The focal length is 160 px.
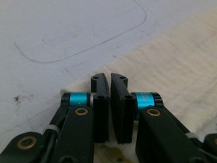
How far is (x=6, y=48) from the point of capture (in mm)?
125

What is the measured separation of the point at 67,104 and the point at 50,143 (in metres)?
0.025

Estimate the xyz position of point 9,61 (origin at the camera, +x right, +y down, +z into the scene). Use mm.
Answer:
(-81, -16, 119)

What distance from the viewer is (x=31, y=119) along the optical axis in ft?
0.328

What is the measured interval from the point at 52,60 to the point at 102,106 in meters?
0.074

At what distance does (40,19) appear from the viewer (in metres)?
0.150

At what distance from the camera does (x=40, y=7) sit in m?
0.160

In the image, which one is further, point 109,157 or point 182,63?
point 182,63

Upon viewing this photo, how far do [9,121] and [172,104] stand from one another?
107 millimetres

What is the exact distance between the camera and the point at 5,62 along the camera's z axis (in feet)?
0.387

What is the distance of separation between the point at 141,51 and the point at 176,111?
0.224 ft

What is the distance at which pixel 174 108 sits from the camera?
0.344ft

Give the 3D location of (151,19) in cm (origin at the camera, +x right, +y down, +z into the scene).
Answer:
(4.8, -7.1, 18.2)

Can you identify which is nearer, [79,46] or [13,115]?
[13,115]

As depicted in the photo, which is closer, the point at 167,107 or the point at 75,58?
the point at 167,107

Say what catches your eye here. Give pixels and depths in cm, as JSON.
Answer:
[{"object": "cream cloth", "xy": [191, 65], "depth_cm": 15.3}]

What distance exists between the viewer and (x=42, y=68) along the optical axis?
0.400 feet

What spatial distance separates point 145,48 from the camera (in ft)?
0.510
